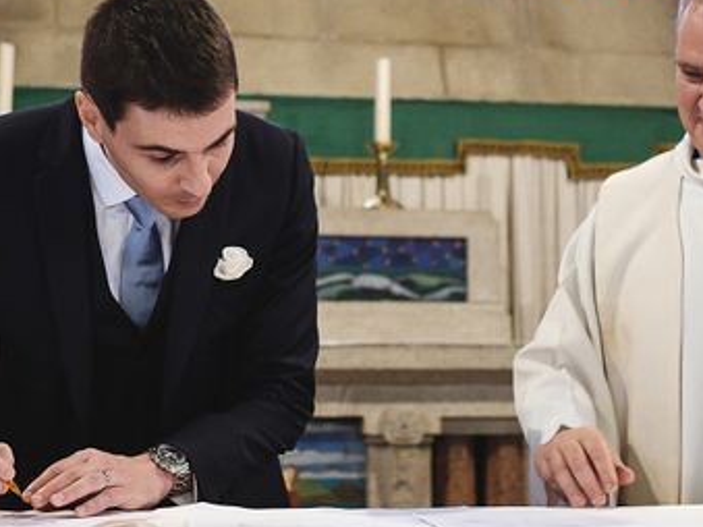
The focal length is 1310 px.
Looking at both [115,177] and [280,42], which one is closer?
[115,177]

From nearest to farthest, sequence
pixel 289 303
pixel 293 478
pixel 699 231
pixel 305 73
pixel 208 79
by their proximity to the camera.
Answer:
1. pixel 208 79
2. pixel 289 303
3. pixel 699 231
4. pixel 293 478
5. pixel 305 73

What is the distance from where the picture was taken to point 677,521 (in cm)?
188

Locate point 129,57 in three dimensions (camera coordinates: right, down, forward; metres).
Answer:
(-0.35, -0.32, 2.06)

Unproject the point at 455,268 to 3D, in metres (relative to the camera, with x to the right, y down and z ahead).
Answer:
(0.46, 0.02, 5.79)

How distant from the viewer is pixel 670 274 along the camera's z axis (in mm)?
2911

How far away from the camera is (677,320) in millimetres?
2861

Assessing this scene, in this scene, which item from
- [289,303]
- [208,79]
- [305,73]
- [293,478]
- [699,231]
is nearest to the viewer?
[208,79]

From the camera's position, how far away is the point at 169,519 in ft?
6.03

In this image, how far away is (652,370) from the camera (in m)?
2.84

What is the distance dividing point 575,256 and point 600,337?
207 mm

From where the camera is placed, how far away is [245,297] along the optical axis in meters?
2.39

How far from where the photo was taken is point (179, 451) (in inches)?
85.3

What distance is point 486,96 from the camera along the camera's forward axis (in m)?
8.63

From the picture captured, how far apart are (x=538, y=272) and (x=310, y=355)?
6.14 metres

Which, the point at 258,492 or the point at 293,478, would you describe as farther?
the point at 293,478

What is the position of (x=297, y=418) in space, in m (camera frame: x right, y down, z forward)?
(-0.10, 0.28, 2.39)

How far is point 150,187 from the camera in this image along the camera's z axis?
2.17 m

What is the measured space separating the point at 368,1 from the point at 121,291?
660cm

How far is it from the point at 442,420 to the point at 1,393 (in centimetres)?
302

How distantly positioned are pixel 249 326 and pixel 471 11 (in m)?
6.68

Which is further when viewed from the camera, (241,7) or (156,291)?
(241,7)

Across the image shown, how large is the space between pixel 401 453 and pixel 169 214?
302cm
